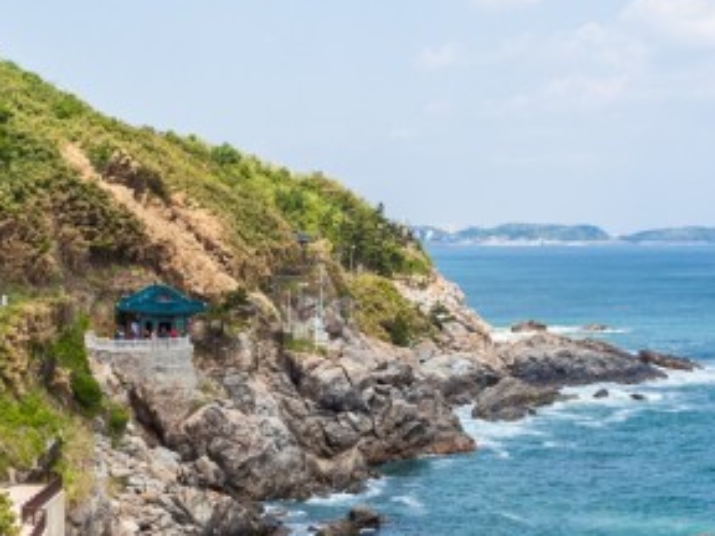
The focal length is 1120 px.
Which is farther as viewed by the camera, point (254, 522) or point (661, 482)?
point (661, 482)

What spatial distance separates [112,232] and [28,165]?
6809mm

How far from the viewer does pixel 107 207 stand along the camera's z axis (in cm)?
5971

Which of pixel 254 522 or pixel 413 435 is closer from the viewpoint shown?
pixel 254 522

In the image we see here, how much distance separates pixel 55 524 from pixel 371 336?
4080 centimetres

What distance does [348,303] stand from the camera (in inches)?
2897

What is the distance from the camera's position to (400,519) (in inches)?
1957

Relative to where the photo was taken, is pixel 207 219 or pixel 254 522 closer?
pixel 254 522

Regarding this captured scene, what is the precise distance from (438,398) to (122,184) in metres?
22.8

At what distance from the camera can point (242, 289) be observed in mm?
60333

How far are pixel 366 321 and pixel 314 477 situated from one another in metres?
24.1

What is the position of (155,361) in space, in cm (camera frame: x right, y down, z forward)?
(-966, 443, 5240)

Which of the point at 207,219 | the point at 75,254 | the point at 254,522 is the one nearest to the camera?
the point at 254,522

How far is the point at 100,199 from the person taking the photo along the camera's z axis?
59868 millimetres

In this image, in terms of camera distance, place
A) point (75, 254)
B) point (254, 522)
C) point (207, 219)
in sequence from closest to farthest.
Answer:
point (254, 522), point (75, 254), point (207, 219)

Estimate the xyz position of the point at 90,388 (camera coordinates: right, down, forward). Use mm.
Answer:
(-11657, 5251, 47762)

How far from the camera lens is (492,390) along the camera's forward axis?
7673 cm

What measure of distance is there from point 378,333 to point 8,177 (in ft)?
93.7

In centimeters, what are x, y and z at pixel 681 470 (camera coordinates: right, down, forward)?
(1684, 1062, 5970)

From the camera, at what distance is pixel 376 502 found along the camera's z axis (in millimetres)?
52446

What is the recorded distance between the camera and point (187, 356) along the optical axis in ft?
175

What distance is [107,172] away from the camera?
214 feet

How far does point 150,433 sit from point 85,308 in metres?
7.48
